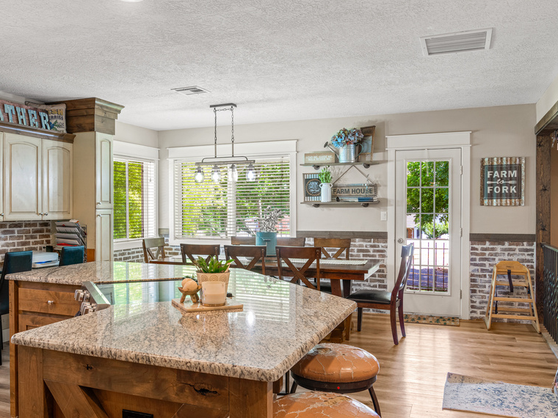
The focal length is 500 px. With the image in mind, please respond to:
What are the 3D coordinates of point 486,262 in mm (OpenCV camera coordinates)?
(2347, 608, 5823)

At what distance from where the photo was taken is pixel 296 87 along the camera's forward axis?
467cm

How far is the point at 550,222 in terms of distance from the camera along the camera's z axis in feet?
18.5

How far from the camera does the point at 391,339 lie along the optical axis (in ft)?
16.1

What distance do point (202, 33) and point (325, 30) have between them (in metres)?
0.79

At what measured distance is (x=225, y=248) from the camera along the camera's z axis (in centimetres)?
434

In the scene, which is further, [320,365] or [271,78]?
[271,78]

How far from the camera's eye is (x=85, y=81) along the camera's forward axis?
4.29 m

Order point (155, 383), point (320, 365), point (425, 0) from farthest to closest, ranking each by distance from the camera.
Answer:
point (425, 0) → point (320, 365) → point (155, 383)

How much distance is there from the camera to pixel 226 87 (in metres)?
4.63

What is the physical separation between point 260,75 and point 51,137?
2.24m

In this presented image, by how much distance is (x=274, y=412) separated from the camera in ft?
5.08

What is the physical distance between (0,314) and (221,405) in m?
3.35

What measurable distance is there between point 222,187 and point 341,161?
1701 millimetres

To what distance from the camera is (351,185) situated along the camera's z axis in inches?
244

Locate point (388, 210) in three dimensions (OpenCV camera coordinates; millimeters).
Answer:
(1301, 16, 6080)

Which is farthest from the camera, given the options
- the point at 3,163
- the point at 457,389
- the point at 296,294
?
the point at 3,163

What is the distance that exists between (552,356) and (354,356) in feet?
10.7

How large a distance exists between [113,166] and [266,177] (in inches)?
77.7

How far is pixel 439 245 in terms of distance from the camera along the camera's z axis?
5984 mm

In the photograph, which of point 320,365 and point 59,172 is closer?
point 320,365

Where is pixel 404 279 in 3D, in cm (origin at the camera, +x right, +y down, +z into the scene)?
(119, 67, 485)

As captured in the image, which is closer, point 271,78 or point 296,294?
point 296,294
